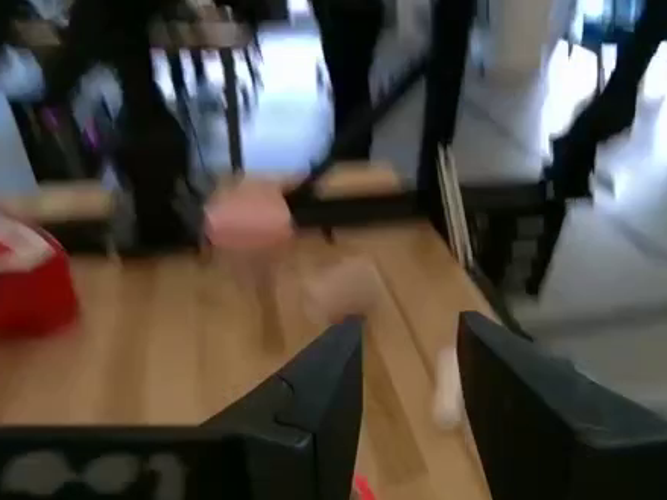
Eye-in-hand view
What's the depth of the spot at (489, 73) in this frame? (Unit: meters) ~4.164 m.
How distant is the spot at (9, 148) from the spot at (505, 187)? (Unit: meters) ~3.103 m.
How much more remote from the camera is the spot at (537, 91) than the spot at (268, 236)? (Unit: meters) ~3.302 m.
